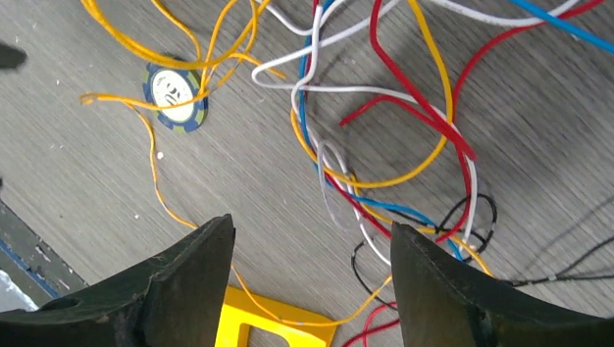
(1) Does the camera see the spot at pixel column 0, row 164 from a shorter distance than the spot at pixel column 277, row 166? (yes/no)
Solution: no
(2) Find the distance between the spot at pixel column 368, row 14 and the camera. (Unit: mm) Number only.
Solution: 157
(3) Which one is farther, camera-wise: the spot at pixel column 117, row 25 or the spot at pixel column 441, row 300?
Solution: spot at pixel column 117, row 25
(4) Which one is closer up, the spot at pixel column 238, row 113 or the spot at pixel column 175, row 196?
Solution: spot at pixel column 238, row 113
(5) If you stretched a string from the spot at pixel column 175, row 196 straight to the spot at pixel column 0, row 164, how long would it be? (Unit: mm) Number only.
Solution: 185
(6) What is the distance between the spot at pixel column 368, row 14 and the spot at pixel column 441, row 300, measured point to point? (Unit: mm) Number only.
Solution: 111
